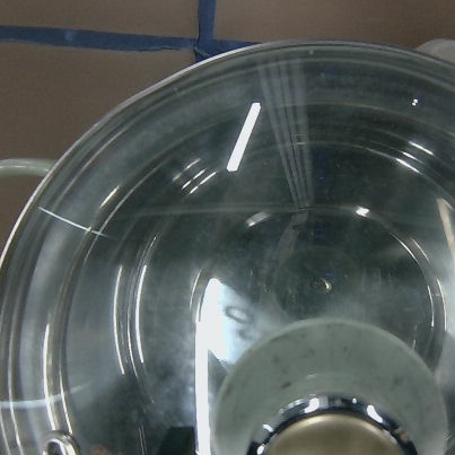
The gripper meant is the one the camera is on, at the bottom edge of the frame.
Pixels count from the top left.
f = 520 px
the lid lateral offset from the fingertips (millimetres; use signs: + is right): -20
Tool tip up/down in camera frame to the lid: up
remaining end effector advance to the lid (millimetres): 52
